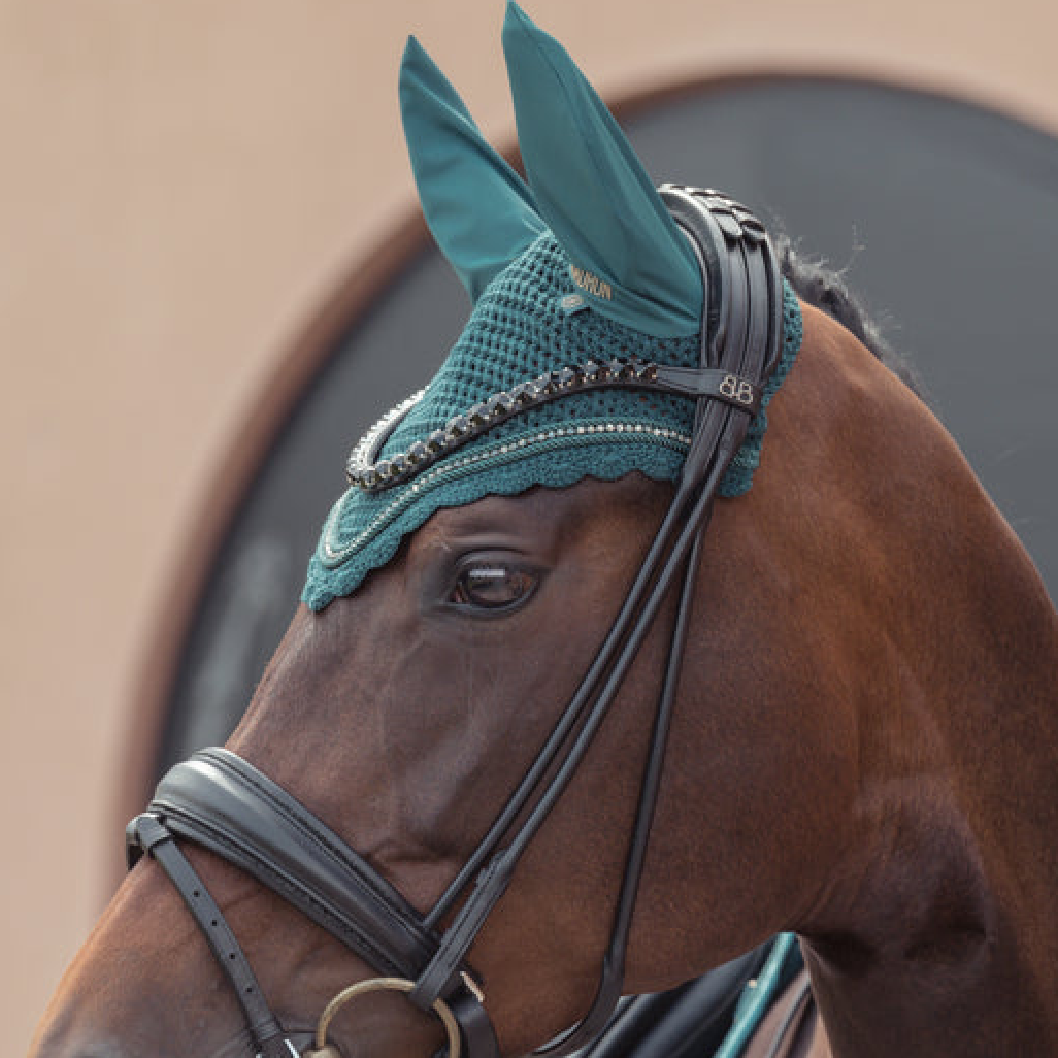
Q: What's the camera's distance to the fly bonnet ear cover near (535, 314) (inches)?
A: 52.5 in
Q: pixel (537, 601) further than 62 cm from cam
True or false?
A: True
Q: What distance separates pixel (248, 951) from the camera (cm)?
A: 129.3 cm
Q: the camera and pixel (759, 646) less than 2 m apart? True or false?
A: True
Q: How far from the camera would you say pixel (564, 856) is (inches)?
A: 51.6 in
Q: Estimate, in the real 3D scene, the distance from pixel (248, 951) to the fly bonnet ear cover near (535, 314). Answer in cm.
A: 34.5 cm
